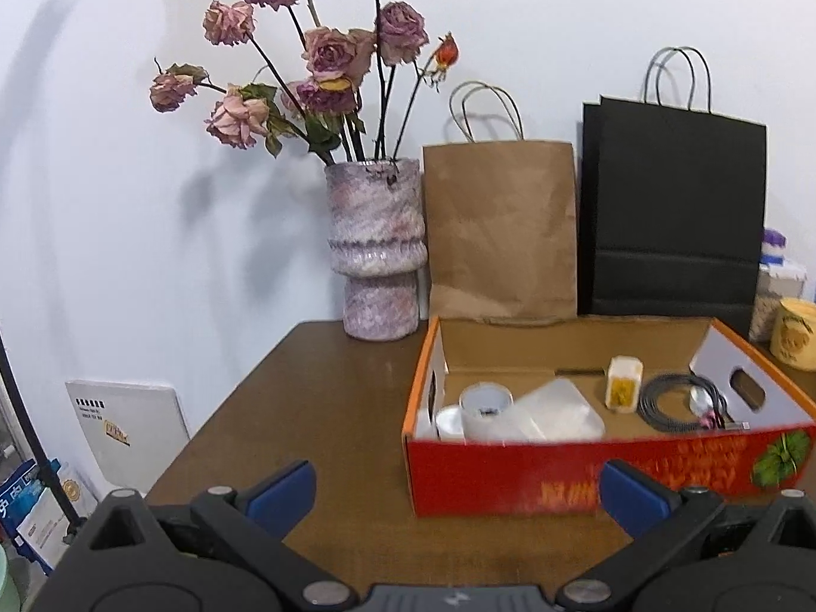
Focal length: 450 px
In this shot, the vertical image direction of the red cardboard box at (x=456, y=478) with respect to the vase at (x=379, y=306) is down.
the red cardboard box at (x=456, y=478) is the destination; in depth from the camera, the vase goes closer
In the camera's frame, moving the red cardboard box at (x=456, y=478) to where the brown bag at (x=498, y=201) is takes 5.5 centimeters right, 28.2 centimeters up and 28.2 centimeters forward.
